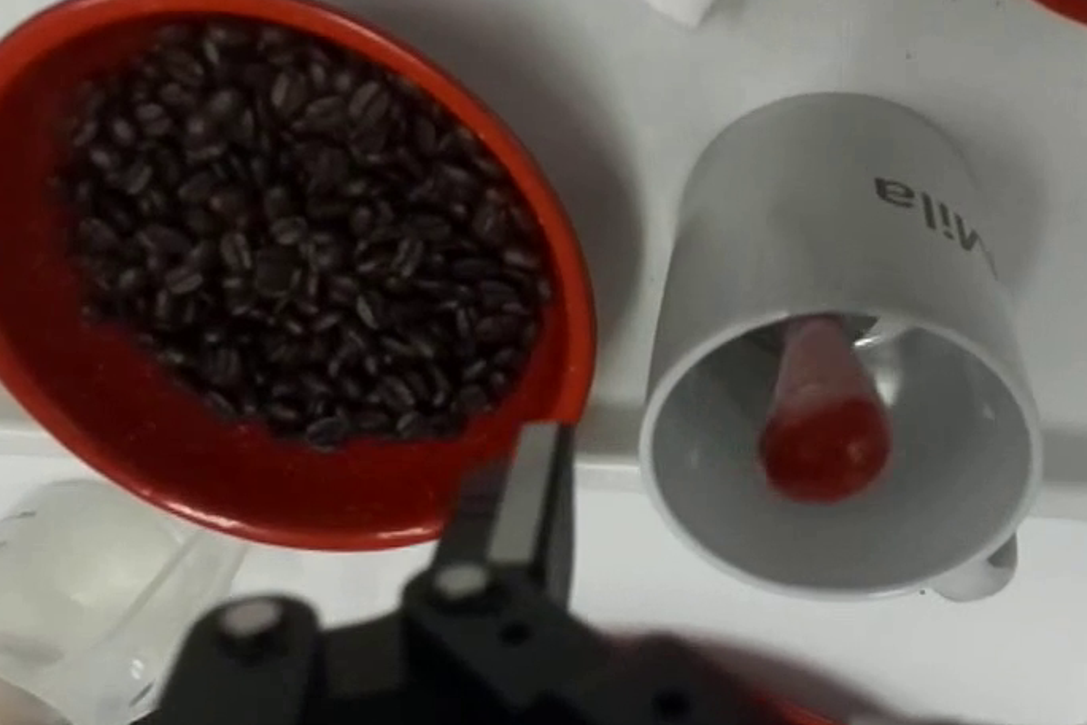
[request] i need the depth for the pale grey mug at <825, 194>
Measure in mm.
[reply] Around 251 millimeters
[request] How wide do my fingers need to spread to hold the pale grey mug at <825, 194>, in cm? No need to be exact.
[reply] Around 7 centimeters
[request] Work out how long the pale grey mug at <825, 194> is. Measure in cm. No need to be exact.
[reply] Around 12 centimeters
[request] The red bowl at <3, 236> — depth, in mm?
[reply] Around 297 millimeters
